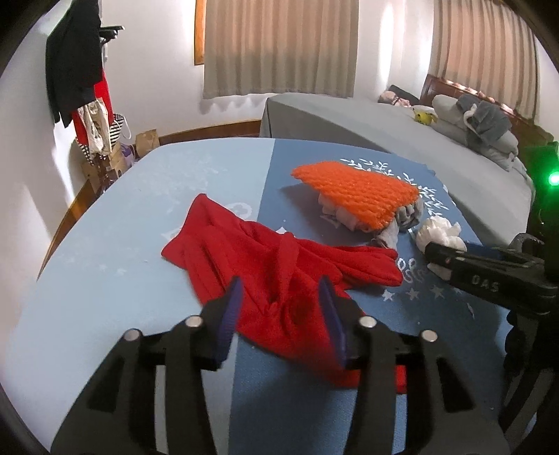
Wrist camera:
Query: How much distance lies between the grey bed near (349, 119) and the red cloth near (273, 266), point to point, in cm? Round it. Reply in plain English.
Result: I'd say 94 cm.
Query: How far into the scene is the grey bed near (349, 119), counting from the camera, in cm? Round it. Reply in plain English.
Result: 86 cm or so.
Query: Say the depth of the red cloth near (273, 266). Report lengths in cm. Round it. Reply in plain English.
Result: Around 15 cm.
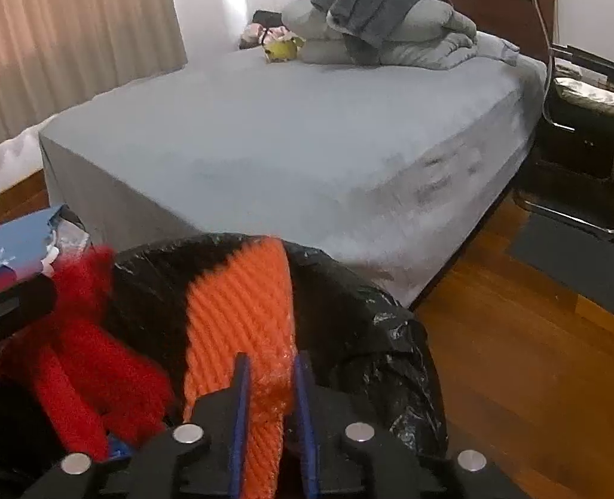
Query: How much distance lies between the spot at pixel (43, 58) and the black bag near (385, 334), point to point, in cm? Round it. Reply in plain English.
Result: I'd say 239 cm.
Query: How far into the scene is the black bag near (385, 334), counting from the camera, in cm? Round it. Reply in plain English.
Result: 21 cm or so.
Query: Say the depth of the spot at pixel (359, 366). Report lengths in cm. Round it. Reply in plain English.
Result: Around 21 cm.
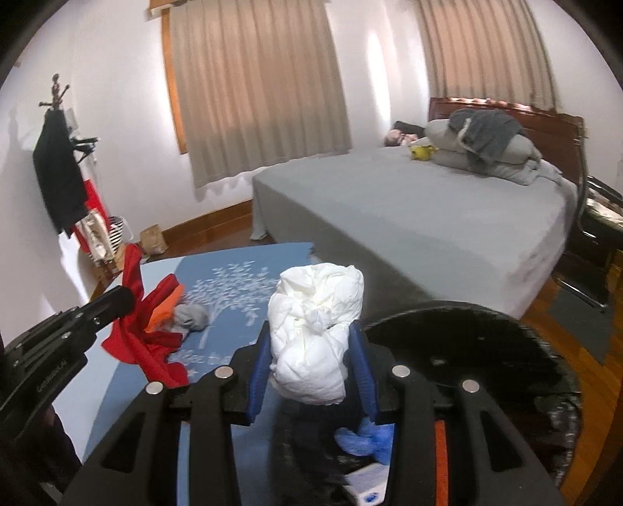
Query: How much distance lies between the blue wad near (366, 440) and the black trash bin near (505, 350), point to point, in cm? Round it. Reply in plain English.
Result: I'd say 22 cm.
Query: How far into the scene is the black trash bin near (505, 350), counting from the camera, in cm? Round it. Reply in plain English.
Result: 22 cm or so.
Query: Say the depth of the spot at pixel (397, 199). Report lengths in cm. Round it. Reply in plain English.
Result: Around 80 cm.
